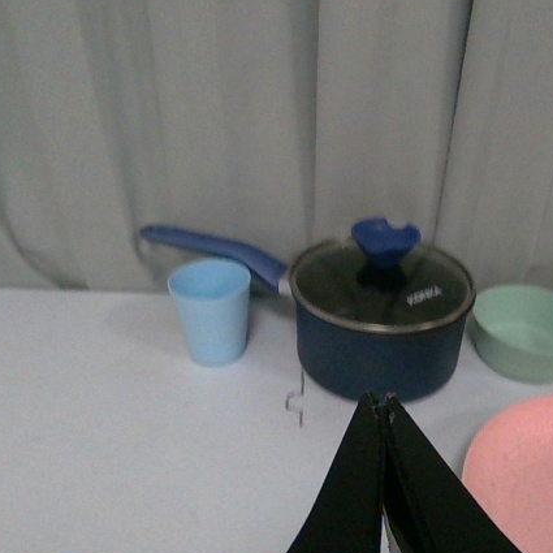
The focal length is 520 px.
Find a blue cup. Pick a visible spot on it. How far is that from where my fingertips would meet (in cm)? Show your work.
Where the fingertips would meet: pixel (366, 396), depth ≈ 10.2 cm
Blue cup: pixel (219, 285), depth ≈ 51.7 cm
Ahead = object depth − fingertip depth = 51.7 − 10.2 = 41.5 cm
Right of the fingertips ≈ -11.0 cm
Down from the fingertips ≈ -2.3 cm
Distance = √(ahead² + right² + down²) = √(41.5² + (-11.0)² + (-2.3)²) = 43.0 cm
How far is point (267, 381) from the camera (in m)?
0.494
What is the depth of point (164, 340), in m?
0.542
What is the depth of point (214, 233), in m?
0.550
